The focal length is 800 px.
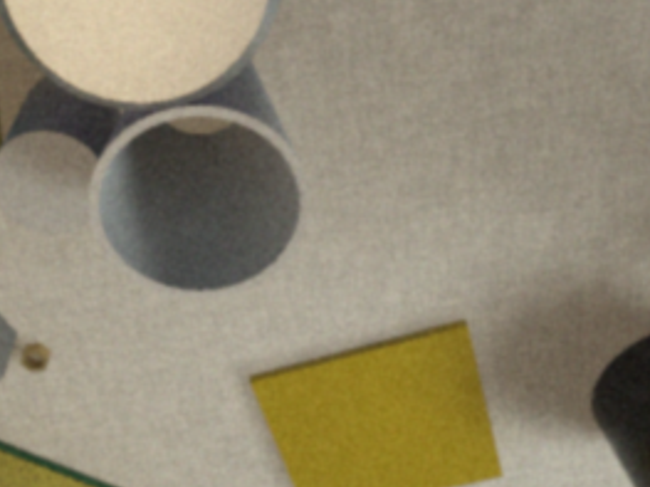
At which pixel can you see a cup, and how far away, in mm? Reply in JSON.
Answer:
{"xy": [201, 194], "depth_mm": 293}

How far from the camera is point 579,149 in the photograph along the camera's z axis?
1.182 feet

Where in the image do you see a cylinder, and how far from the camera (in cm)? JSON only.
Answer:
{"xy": [50, 159], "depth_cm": 26.6}

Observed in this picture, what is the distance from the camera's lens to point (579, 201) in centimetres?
37.5

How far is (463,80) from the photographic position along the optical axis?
1.100ft

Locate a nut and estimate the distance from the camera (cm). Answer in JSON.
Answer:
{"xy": [35, 352], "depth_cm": 37.3}

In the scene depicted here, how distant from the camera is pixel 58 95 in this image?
11.33 inches

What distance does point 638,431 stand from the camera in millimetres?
399
